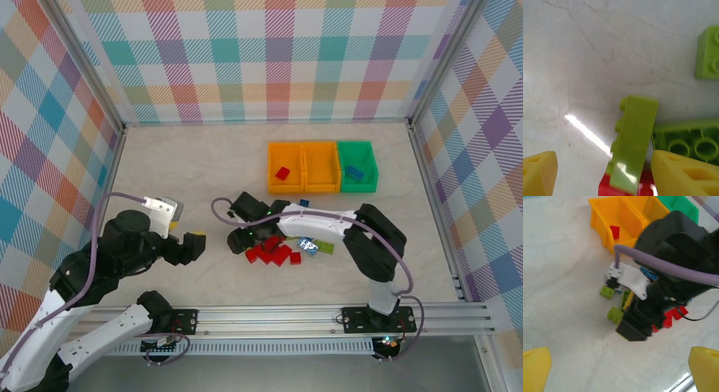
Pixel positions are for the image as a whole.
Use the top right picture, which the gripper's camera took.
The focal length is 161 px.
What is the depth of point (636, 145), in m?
0.10
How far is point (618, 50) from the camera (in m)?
0.13
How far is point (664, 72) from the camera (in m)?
0.12
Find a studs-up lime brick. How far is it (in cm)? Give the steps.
Pixel: (716, 51)
Edges: (714, 25), (714, 79)
Apparent span = 79 - 25 = 54 px
Physical span: about 3.2 cm
Distance = focal length * physical span / apparent span = 161 * 3.2 / 54 = 9.5 cm
